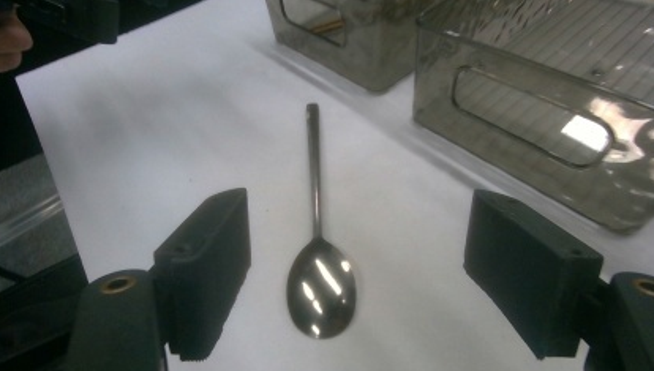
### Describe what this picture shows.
A metal spoon lies on a white surface between two dark gripper jaws, with see-through plastic bins behind it.

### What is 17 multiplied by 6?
17 multiplied by 6 is 102.

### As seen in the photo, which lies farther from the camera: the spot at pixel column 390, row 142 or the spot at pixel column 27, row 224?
The spot at pixel column 27, row 224.

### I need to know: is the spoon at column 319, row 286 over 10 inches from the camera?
Nope.

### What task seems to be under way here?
A gripper seems to be getting ready to pick up a spoon.

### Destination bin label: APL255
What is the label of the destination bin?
APL255

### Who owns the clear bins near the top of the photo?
Can't tell from the photo.

